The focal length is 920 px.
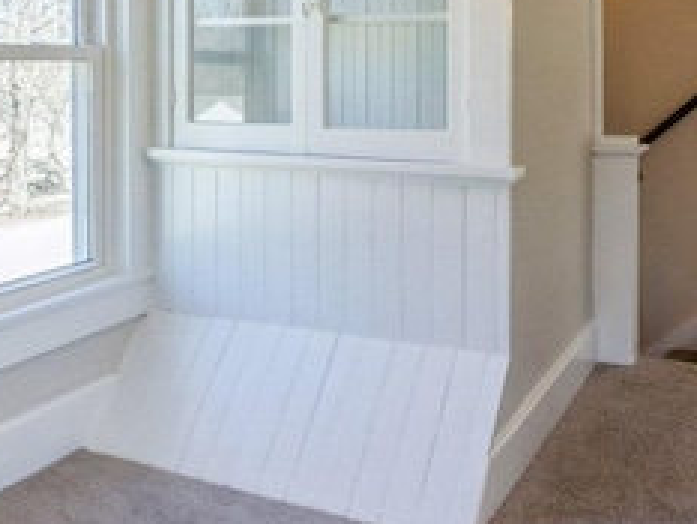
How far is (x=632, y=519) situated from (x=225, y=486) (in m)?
1.02

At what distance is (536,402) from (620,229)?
997 mm

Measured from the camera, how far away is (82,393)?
269 centimetres

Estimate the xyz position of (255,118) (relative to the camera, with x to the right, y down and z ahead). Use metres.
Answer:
(-0.28, -0.44, 2.71)

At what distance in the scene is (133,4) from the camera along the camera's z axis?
265cm

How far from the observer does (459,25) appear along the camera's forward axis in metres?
2.39

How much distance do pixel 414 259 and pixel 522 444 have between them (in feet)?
1.92

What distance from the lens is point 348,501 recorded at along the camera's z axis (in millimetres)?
2411

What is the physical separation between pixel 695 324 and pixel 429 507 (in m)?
2.49

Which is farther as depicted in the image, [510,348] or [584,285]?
[584,285]

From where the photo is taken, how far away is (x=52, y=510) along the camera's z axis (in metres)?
2.36

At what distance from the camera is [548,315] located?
2.90 m

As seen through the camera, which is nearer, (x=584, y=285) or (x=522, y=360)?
(x=522, y=360)

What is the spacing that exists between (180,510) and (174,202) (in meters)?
0.91

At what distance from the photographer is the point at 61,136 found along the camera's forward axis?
8.49 feet

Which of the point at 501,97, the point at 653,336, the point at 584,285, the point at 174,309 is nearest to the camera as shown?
the point at 501,97

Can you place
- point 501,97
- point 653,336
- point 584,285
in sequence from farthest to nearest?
point 653,336
point 584,285
point 501,97

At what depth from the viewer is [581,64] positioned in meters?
3.23

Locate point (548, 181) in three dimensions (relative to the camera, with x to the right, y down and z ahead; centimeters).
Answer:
(60, -26, 282)

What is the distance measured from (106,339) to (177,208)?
0.44 m

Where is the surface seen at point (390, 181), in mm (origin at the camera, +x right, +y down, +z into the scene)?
(109, -227, 2491)

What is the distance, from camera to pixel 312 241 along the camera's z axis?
2.62 metres

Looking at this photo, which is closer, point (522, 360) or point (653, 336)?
point (522, 360)
